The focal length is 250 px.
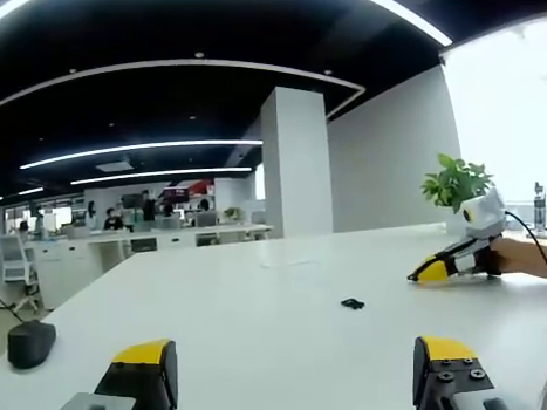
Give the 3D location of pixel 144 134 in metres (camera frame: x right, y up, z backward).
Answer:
(-2.489, 1.412, -4.213)

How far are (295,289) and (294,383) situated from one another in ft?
0.81

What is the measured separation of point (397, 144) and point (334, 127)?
1.36 m

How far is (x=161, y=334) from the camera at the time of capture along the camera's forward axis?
0.25 meters

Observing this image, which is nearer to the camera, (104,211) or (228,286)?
(228,286)

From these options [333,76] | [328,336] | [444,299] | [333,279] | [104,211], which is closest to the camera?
[328,336]

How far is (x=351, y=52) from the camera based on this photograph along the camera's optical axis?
93.25 inches

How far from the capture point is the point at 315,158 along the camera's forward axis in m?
3.32

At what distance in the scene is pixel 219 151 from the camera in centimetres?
519.1

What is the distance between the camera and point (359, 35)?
2.07 metres

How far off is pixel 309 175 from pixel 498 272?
3049 mm

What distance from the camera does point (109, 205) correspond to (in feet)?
15.66

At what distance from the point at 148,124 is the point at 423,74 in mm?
4312

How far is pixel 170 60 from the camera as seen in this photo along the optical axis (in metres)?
2.33

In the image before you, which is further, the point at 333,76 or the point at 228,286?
the point at 333,76

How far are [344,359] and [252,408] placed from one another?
97mm

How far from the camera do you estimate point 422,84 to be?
231.1 centimetres

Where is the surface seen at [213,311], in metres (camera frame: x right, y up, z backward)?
(-0.088, -0.151, -0.329)

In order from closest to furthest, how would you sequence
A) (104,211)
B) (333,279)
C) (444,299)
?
(444,299) → (333,279) → (104,211)

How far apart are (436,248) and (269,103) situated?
10.407 ft

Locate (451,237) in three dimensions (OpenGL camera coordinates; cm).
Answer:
(70.5, -11.2, -79.7)

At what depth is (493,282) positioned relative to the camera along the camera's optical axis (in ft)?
0.91

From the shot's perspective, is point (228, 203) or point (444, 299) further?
point (228, 203)
